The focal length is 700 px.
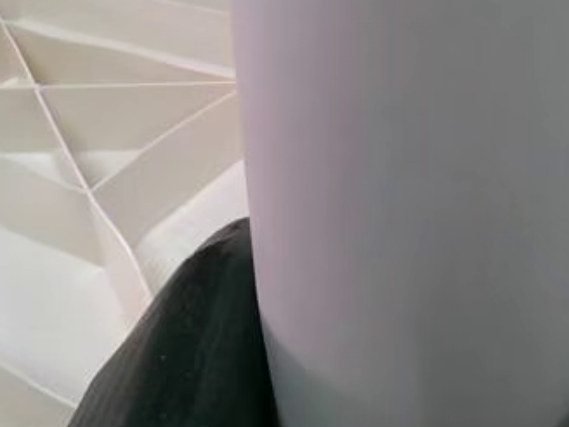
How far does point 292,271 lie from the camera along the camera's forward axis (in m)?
0.062

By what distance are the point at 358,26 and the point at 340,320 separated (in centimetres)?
2.4

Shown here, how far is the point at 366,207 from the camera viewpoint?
55mm

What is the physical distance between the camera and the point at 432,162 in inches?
2.06

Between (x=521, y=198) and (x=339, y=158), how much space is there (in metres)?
0.014

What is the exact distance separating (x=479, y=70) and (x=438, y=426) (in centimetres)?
3.1

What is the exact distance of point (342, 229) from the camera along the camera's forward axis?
0.057 metres

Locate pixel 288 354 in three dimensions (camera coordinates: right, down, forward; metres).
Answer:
(0.001, 0.013, 0.066)

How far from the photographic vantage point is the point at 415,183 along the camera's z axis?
5.3 centimetres

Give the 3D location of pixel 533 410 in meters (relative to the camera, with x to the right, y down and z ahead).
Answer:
(0.022, 0.017, 0.061)

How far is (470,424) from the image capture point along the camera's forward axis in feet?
0.199

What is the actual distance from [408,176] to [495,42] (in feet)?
0.039

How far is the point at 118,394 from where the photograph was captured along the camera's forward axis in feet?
0.207

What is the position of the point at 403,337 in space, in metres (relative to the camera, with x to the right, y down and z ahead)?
(0.010, 0.010, 0.058)

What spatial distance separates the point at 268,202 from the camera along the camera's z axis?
0.062m

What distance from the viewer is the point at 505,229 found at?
53 millimetres

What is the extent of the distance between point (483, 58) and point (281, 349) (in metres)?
0.033
